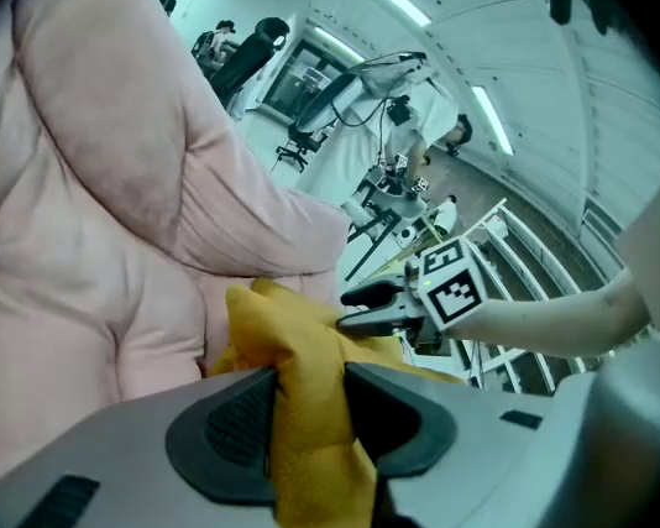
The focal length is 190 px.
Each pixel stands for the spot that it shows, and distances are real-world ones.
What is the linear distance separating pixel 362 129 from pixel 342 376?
1124 mm

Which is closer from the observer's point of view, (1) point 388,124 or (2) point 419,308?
(2) point 419,308

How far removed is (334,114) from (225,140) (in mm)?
936

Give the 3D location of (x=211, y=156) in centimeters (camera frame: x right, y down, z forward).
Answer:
(-14.9, -14.4, 19.7)

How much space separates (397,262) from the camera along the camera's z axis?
160.7 cm

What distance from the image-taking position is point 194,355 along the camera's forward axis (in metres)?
0.194

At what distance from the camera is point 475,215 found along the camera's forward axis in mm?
3681

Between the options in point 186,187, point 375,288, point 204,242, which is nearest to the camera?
point 186,187

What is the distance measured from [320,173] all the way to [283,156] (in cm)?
200.2

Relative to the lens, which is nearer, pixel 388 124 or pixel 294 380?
pixel 294 380

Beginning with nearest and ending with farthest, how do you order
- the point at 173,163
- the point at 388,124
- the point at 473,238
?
the point at 173,163 → the point at 388,124 → the point at 473,238

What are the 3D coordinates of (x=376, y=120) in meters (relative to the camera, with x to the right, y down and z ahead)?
(0.256, -0.753, 0.851)

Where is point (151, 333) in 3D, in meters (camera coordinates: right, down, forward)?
(-0.192, 0.073, 0.140)

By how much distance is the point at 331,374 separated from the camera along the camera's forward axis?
10.1cm

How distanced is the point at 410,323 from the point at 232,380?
0.206 meters

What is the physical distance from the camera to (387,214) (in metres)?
1.113

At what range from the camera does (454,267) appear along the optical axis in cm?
17.8

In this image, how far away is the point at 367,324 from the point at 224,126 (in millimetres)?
324

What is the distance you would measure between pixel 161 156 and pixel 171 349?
0.219m

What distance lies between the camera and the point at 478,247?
10.107ft

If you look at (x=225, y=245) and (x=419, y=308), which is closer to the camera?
(x=419, y=308)

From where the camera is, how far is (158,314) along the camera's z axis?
0.506 feet

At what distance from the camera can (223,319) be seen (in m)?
0.273
